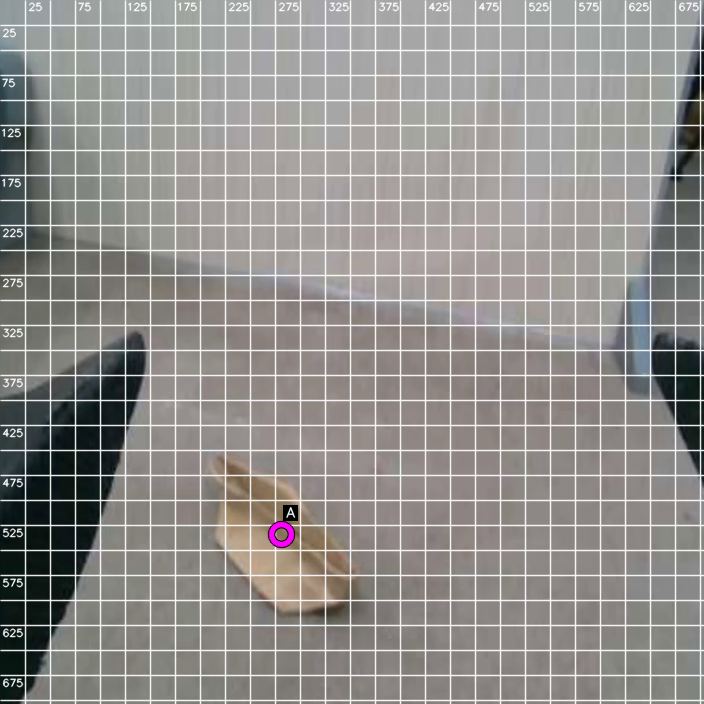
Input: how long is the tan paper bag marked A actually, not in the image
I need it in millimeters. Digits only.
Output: 204
